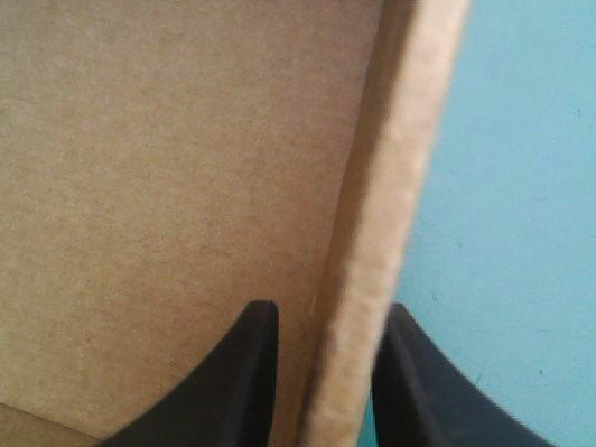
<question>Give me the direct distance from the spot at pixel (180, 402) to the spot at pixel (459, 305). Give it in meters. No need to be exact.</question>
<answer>0.30</answer>
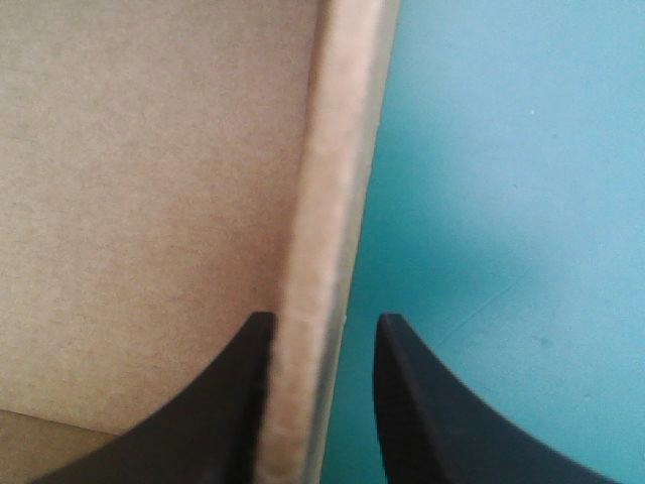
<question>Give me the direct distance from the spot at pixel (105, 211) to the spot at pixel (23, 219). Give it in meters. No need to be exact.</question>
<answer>0.03</answer>
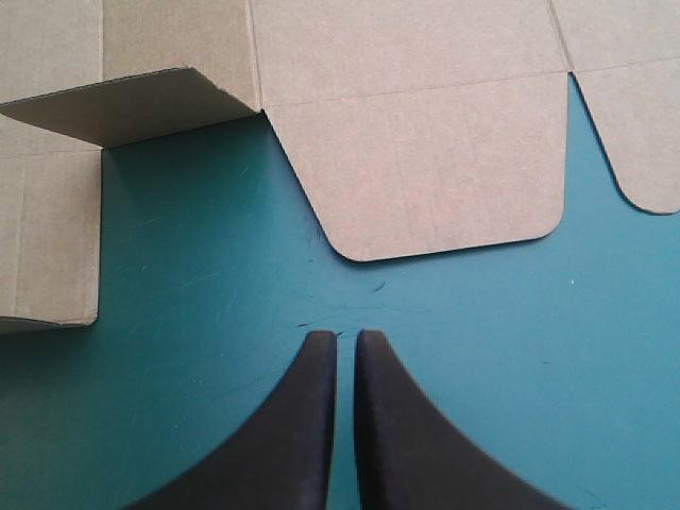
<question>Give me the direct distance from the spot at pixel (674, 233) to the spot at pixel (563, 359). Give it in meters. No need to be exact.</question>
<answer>0.09</answer>
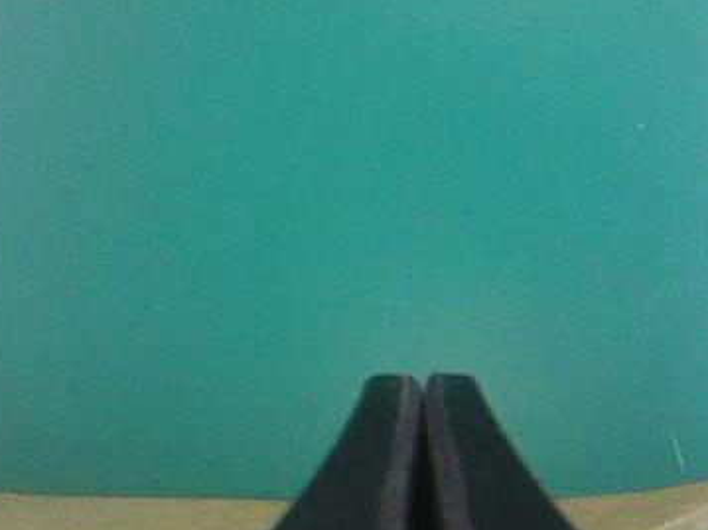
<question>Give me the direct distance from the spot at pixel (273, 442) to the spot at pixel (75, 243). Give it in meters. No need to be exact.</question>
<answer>0.16</answer>
